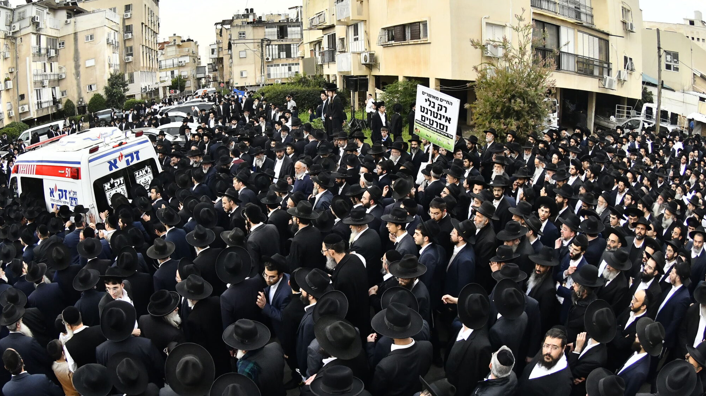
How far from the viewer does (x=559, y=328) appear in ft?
13.7

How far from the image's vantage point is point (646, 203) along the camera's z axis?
8.43 m

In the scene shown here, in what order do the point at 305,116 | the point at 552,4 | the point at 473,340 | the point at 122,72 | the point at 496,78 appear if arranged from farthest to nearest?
the point at 122,72
the point at 305,116
the point at 552,4
the point at 496,78
the point at 473,340

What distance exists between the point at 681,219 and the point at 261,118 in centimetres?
1491

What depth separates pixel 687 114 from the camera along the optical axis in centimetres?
3932

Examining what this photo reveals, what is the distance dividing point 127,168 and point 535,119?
10.0 meters

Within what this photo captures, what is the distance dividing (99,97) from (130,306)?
4881cm

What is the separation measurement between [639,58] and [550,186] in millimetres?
25775

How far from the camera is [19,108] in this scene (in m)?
46.2

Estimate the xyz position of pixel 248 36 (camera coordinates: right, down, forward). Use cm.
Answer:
(-1407, -2159, 7654)

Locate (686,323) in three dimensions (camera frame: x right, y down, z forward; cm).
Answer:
(317, 120, 554)

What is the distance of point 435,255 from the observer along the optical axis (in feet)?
19.2

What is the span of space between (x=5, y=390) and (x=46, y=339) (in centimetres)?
160

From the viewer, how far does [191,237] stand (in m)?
6.40

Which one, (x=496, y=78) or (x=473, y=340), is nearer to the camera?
(x=473, y=340)

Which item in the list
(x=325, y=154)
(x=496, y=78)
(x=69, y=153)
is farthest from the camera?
(x=496, y=78)

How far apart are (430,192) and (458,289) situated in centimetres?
278

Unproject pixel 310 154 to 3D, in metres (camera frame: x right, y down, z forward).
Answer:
(-0.90, -0.93, 12.09)

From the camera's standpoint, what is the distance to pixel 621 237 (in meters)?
6.30

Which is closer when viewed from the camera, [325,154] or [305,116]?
[325,154]

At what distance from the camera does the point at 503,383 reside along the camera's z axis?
154 inches

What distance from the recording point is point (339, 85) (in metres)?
35.3

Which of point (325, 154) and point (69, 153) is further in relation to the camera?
point (325, 154)
